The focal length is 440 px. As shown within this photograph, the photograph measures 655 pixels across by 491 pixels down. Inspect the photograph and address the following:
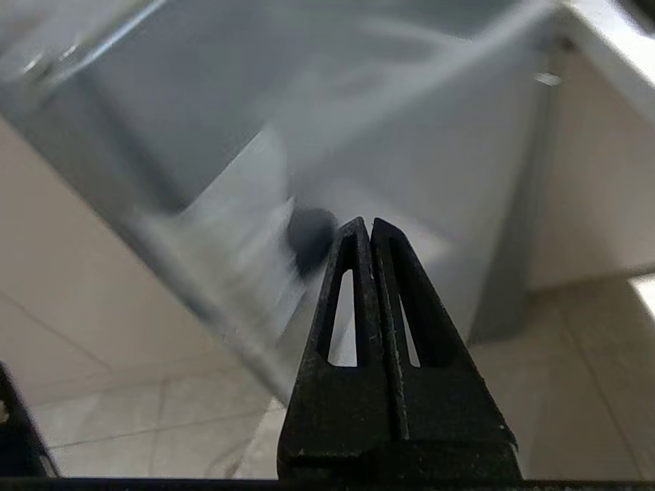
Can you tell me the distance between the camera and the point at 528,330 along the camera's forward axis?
1.106 metres

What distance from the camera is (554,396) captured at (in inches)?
39.55

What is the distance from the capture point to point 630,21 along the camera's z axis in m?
0.509

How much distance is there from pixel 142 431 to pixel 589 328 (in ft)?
4.247

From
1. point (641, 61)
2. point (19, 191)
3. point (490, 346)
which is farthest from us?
point (490, 346)

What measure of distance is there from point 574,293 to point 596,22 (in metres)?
0.788

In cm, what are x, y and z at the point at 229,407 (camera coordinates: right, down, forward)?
(-28.8, 47.3, 129.7)

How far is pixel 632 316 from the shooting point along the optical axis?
105.8cm

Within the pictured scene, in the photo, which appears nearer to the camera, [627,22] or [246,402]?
[627,22]

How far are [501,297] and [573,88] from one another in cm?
45.4

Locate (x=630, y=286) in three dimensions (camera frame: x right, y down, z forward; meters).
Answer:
(0.760, 0.102, 1.100)

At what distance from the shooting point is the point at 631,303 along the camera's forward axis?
3.520ft

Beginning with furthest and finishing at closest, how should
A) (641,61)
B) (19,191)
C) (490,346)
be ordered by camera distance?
(490,346), (19,191), (641,61)

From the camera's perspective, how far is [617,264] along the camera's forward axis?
3.356 ft

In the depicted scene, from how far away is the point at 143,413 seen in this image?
139.7 cm

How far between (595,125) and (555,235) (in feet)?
0.904

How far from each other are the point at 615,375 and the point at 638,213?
374mm

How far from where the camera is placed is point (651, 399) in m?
0.947

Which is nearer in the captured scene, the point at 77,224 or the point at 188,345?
the point at 77,224

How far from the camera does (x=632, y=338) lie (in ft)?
3.372

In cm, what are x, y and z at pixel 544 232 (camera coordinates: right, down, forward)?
(45.4, -2.7, 92.3)

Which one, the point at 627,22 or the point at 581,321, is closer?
the point at 627,22

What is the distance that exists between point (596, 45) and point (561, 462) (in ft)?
2.734
